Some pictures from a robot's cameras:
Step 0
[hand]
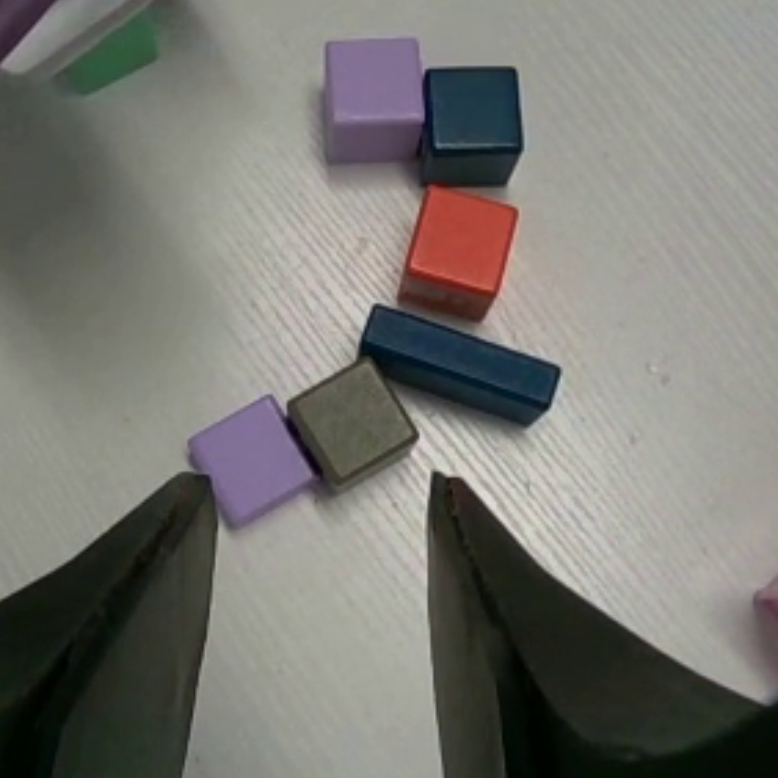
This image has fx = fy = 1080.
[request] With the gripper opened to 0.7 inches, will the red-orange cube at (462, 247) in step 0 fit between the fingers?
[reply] no
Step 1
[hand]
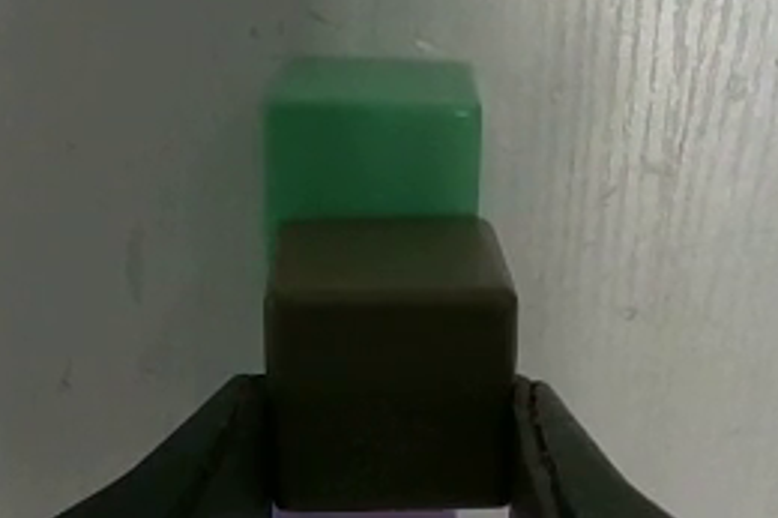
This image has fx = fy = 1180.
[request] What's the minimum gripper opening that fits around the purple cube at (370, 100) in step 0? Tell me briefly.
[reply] Best guess: 1.2 inches.
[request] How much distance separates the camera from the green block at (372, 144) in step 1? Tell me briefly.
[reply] 6.1 inches.
